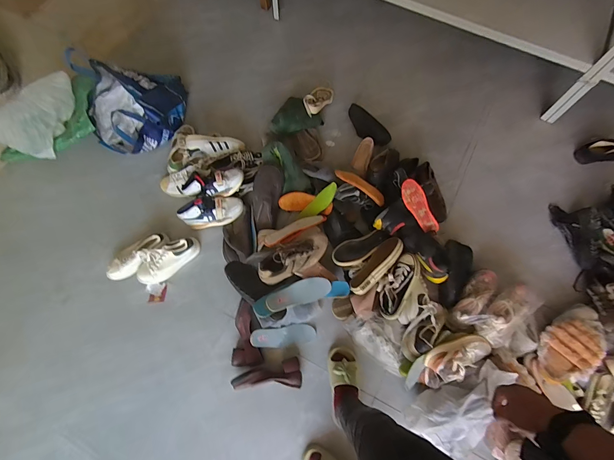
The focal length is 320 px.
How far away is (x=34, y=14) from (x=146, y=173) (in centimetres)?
100.7

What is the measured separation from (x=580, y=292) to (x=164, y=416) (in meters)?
1.528

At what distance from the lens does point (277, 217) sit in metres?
1.286

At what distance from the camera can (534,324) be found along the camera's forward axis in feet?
3.638

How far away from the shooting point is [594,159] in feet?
4.168

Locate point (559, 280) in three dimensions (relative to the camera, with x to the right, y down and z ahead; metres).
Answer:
(0.950, 0.192, 1.212)

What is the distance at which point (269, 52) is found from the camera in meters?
1.529

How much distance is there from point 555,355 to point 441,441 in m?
0.460

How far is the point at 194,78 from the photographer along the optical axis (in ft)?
4.988

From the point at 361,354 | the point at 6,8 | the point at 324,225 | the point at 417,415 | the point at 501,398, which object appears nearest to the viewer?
the point at 501,398

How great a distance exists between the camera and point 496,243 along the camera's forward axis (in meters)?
1.327

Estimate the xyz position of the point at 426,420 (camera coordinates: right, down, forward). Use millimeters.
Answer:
(362, 579, 978)

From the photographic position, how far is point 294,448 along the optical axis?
1050 millimetres

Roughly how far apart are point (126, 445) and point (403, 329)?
0.989m

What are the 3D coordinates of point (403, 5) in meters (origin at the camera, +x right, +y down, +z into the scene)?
(0.397, -0.928, 1.329)

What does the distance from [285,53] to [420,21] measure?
60.0cm

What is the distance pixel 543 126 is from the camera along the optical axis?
4.760ft

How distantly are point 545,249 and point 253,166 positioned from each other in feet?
3.991

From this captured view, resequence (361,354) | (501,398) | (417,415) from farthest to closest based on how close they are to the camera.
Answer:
(361,354) > (417,415) > (501,398)

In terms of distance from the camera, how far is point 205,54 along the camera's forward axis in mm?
1521

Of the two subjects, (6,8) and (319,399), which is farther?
(6,8)

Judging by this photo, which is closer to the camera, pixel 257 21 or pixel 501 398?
pixel 501 398

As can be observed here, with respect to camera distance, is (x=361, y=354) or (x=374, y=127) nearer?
(x=361, y=354)
